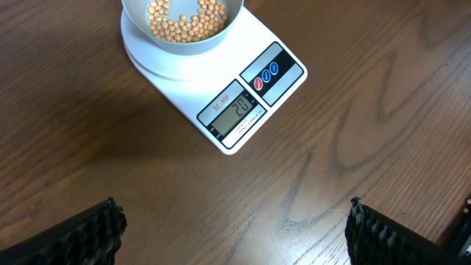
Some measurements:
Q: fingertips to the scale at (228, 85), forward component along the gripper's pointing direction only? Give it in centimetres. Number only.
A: 20.9
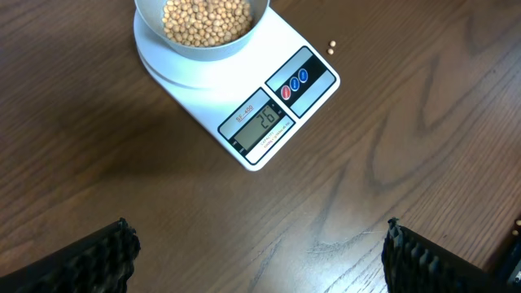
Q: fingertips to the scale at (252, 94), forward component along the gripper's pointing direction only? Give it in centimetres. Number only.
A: 20.9
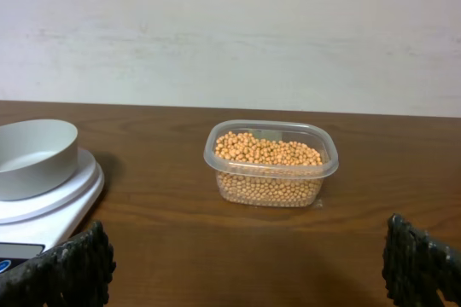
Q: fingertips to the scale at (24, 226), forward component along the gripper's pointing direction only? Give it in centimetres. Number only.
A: 15.6
